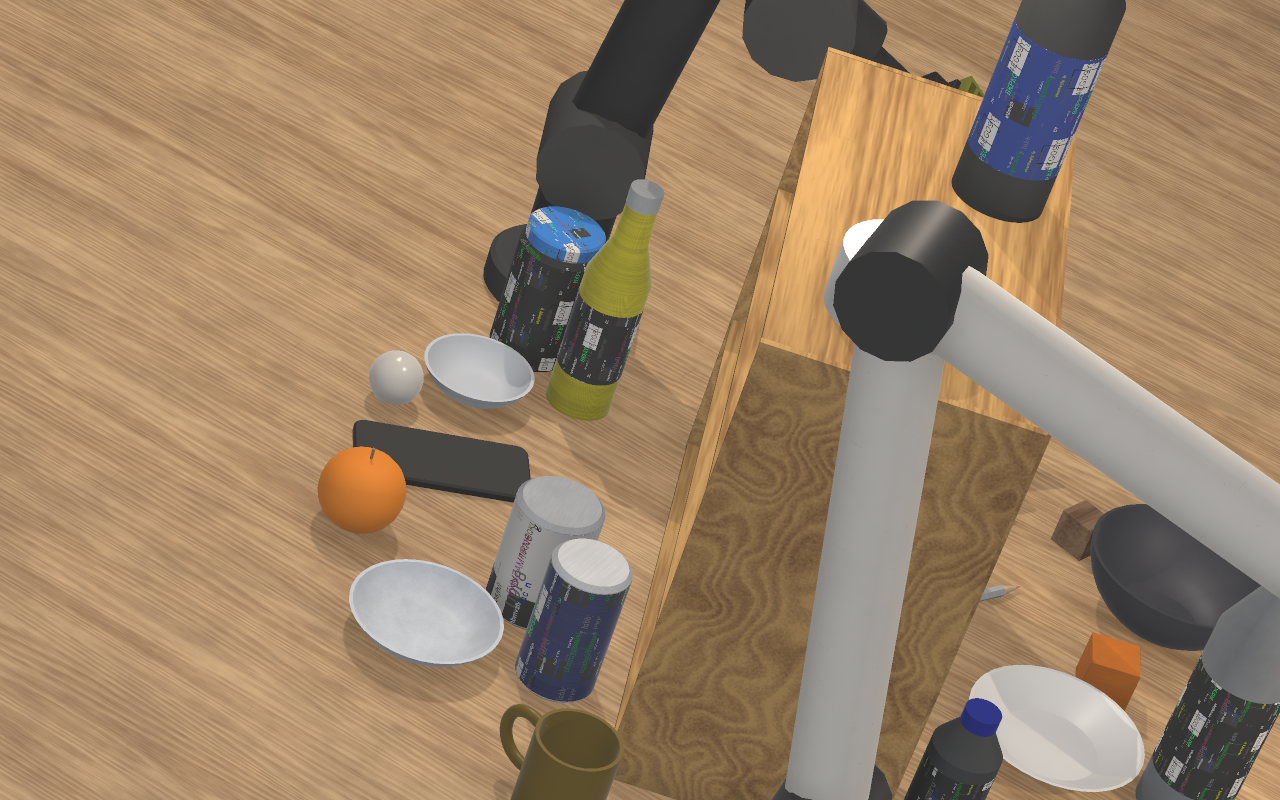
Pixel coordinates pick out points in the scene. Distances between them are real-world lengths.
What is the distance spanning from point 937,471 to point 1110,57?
5.210ft

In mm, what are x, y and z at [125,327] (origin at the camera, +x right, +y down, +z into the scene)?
(-448, -63, 2825)

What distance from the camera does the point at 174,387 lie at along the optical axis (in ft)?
9.103

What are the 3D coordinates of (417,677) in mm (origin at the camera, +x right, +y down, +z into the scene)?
(-175, 219, 2555)

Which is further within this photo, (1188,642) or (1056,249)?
(1188,642)

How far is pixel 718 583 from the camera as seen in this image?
2407mm

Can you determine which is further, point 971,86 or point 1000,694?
point 971,86

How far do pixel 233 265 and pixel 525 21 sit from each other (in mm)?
650

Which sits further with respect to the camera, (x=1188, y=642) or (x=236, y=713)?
(x=1188, y=642)

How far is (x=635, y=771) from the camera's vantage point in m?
2.515

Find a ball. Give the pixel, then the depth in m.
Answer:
(396, 377), 2.811 m

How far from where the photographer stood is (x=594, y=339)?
2856 mm

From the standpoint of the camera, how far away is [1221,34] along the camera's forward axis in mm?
3947

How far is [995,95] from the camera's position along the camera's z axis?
2494 mm

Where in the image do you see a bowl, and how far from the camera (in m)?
(426, 612), 2.617 m

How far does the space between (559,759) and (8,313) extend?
67.4cm

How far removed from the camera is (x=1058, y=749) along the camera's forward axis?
2.703m

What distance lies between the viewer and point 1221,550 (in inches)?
79.11

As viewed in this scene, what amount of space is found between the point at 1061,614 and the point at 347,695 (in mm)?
697
